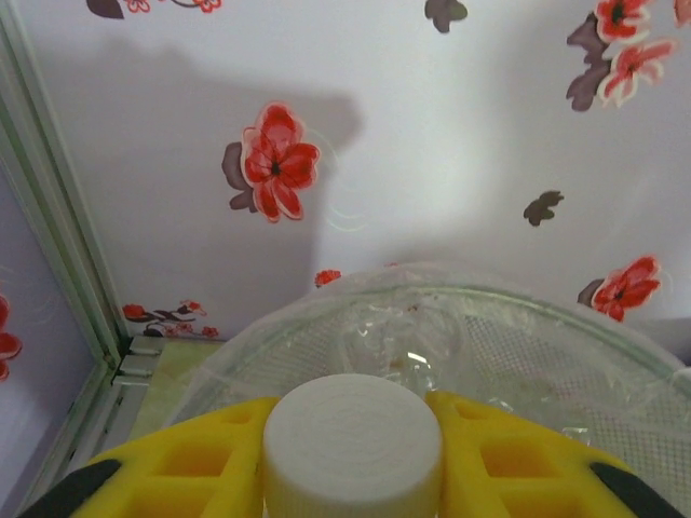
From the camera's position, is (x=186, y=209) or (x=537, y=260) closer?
(x=186, y=209)

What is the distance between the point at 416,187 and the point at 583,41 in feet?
0.570

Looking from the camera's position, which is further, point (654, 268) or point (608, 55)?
point (654, 268)

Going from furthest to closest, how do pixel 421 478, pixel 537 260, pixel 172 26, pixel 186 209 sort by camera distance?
pixel 537 260 → pixel 186 209 → pixel 172 26 → pixel 421 478

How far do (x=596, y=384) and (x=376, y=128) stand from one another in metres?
0.255

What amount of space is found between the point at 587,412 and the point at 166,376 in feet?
1.398

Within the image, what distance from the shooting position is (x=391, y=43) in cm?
32.6

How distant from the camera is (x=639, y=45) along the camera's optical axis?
0.327 metres

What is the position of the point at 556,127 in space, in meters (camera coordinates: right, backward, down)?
(0.185, -0.369, -0.115)

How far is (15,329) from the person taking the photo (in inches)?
15.02

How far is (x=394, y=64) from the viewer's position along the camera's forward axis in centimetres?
33.6

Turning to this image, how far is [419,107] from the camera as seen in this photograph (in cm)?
35.8

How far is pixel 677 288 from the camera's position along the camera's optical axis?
0.492 m

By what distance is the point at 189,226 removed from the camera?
1.424 ft

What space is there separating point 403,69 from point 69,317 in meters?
0.428

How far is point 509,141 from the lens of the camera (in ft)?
1.237

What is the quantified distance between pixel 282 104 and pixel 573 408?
303 mm

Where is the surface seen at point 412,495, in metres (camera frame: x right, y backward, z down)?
(0.010, -0.064, 0.036)

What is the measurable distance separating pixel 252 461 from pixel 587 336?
21.9cm

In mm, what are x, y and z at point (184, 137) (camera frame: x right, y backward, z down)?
(-143, -374, -107)

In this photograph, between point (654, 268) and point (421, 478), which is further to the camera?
point (654, 268)

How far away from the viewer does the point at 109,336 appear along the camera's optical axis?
504 mm

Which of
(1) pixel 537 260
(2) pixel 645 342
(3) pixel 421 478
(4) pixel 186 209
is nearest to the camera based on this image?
(3) pixel 421 478
